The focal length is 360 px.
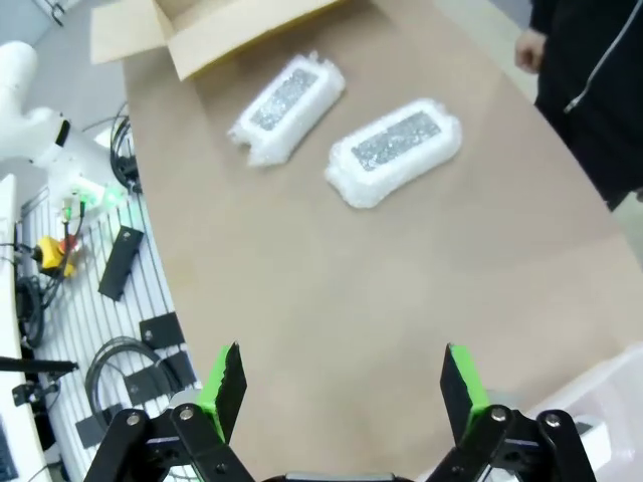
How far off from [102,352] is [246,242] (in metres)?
0.418

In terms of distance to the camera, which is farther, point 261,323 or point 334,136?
point 334,136

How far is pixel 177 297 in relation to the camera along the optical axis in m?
0.465

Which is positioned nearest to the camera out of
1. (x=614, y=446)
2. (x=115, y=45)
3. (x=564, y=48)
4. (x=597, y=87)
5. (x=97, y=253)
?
(x=614, y=446)

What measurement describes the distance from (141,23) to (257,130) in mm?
333

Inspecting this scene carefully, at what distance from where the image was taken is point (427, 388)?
388 mm

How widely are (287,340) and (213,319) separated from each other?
0.338 ft

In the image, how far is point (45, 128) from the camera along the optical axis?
19.60 inches

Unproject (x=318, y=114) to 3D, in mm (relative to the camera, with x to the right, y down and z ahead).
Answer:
(-11, -185, 480)

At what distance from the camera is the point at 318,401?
0.404 metres

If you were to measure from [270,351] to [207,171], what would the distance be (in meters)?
0.273

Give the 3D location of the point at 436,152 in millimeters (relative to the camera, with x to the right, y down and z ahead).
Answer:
(132, -117, 416)

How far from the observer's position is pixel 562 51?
1.327 ft

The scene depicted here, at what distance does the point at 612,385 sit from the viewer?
34.0cm

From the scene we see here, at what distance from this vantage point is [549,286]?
1.279 feet

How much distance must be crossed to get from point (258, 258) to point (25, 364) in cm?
42.1

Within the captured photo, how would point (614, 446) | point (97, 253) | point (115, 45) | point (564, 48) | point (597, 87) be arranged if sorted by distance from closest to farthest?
1. point (614, 446)
2. point (597, 87)
3. point (564, 48)
4. point (115, 45)
5. point (97, 253)

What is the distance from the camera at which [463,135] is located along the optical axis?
0.454 m

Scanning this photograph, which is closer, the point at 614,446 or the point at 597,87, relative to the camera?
the point at 614,446

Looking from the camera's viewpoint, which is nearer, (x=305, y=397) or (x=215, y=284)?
(x=305, y=397)

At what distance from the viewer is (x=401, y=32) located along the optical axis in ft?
1.690

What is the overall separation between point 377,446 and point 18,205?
1049 millimetres

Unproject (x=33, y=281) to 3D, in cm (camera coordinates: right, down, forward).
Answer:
(-65.7, 7.3, 62.9)
